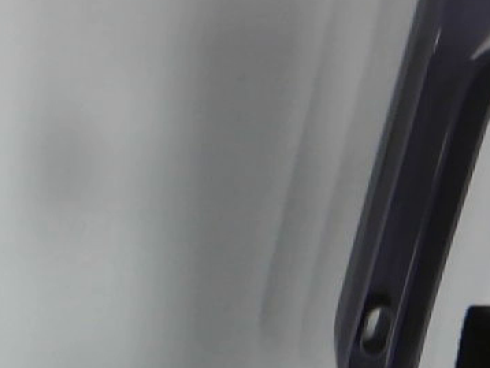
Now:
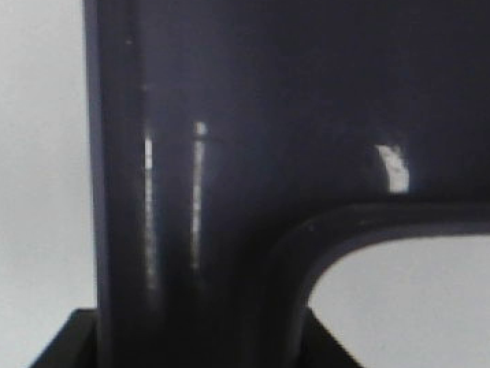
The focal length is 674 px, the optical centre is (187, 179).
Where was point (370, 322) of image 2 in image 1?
out of view
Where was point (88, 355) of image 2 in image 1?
on the gripper
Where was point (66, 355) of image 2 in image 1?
on the gripper
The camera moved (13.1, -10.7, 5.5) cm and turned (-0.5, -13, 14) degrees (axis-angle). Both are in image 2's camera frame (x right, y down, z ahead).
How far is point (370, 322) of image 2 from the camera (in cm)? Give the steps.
Match in image 1: out of view, so can't triangulate
Depth by eye ~ 16.8 cm
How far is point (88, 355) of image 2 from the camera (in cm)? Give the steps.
Match in image 1: it moves with the camera, so can't triangulate
Depth by eye ~ 10.0 cm
